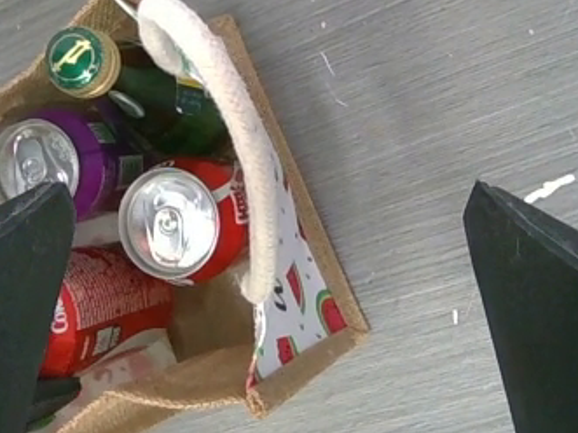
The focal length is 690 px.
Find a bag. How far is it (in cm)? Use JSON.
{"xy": [261, 351], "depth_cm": 27.5}
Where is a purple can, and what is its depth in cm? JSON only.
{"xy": [79, 147], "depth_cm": 35.4}
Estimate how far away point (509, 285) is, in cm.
12.3
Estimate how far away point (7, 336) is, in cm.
11.6
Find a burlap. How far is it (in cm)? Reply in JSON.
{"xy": [210, 330], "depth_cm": 44.1}
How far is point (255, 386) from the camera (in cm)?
26.4
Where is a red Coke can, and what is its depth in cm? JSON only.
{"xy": [184, 212], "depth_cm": 33.2}
